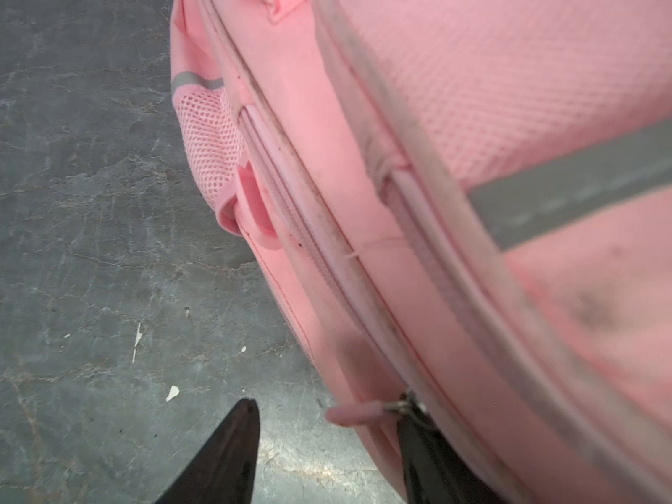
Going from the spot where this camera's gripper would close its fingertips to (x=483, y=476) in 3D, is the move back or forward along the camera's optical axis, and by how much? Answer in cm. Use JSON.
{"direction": "back", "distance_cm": 3.5}

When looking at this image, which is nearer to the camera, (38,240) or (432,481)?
(432,481)

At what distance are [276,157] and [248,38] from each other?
0.166ft

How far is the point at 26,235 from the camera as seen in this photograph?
229 millimetres

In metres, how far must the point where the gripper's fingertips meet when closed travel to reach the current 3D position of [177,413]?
0.15

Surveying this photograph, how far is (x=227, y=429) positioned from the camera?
0.246 feet

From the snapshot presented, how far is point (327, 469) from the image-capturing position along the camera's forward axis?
169mm

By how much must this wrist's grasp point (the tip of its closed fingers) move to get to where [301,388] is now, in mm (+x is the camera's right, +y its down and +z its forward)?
(-18, 32, 86)

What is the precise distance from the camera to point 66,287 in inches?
8.45

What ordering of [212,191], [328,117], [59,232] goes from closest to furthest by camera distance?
[328,117], [212,191], [59,232]

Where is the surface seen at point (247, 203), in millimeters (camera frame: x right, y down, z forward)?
(-45, -23, 140)

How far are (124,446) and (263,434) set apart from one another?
0.319 feet

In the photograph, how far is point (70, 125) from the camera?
248 mm

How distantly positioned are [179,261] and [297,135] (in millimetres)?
168

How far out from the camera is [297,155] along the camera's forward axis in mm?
84

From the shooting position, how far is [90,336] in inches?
8.03

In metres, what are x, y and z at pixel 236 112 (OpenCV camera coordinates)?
(-0.037, -0.048, 0.102)

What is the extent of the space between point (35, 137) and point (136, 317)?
0.20 m

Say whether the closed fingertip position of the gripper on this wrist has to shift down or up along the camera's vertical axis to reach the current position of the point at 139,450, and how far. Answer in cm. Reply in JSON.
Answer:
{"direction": "down", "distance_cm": 7.3}

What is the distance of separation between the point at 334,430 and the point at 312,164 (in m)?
0.16

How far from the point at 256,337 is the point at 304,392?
0.05 meters

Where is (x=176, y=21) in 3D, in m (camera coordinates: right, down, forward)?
(-0.104, -0.140, 0.178)

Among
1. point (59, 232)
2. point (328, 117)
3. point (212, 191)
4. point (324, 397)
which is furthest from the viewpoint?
point (59, 232)

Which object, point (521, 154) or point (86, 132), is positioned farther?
point (86, 132)

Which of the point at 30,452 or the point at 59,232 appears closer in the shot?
the point at 30,452

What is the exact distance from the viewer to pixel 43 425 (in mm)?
194

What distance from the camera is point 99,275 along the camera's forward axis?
8.41 inches
